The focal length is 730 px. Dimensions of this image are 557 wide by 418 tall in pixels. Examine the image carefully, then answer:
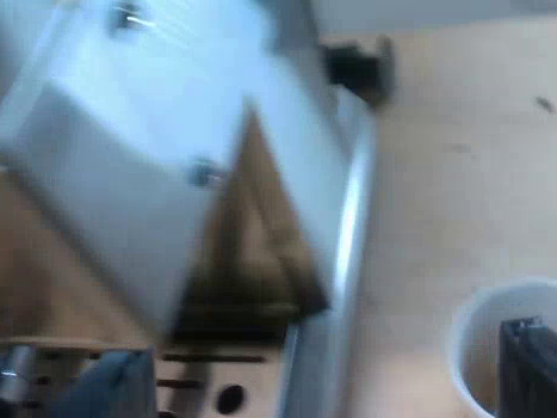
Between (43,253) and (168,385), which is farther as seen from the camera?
(168,385)

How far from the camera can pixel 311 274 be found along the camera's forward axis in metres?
0.401

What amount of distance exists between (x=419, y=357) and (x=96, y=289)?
0.295 metres

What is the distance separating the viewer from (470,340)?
370 millimetres

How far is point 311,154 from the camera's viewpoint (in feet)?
1.263

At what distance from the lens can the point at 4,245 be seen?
19.9 centimetres

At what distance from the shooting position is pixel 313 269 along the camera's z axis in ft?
1.301

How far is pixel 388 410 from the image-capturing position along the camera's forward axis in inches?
17.40

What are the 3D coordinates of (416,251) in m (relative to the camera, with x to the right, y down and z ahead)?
(0.097, 0.030, 0.506)

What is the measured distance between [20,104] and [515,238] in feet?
1.277

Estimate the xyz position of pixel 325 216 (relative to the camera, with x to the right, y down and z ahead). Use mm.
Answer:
(26, 4, 413)

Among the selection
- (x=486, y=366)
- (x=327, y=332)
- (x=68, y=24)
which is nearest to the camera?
(x=68, y=24)

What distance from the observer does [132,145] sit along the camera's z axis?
215 mm

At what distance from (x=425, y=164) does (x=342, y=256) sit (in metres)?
0.144

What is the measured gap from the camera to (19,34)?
0.635 feet

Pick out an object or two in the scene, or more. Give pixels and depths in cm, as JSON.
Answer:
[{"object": "white cup", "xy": [538, 300], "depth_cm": 37.0}]

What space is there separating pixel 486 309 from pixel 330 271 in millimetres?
95

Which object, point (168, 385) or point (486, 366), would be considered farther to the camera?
point (168, 385)
